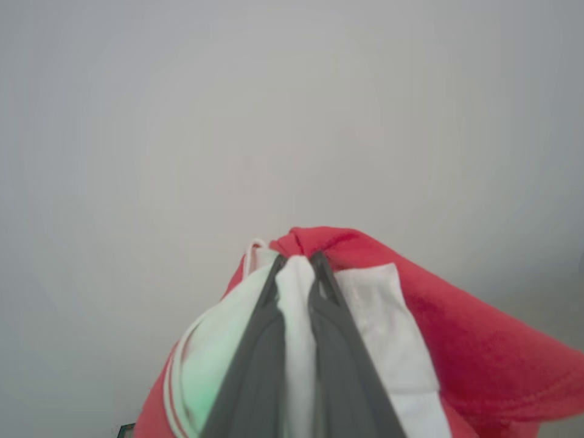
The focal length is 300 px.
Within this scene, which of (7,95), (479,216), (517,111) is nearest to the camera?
(7,95)

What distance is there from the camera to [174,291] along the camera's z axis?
61.1 cm

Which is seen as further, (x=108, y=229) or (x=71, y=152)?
(x=108, y=229)

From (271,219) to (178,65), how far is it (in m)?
0.278

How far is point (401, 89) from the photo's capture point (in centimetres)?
47.7

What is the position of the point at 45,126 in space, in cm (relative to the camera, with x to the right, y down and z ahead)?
(-36.0, -13.6, 44.6)

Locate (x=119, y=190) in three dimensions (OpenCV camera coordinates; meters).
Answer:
(-0.282, -0.046, 0.502)

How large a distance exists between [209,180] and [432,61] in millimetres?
405

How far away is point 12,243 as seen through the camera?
52.4cm

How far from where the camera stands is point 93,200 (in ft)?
1.659

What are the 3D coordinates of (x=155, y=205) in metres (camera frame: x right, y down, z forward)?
(-0.233, -0.022, 0.522)

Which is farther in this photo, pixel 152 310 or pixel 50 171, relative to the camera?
pixel 152 310

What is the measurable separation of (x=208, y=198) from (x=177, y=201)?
5.3cm

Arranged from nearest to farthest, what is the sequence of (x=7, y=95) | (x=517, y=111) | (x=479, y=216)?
(x=7, y=95)
(x=517, y=111)
(x=479, y=216)

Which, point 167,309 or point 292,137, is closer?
point 292,137

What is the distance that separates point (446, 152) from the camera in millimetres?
537

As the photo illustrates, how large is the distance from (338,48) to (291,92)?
0.303 ft

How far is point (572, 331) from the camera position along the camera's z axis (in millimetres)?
449

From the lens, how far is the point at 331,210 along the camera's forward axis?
56.3cm

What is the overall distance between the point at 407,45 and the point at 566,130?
38.2 centimetres

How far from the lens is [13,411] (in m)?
0.614

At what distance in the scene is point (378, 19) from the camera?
42.6cm

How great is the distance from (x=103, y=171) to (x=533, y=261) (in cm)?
94.1
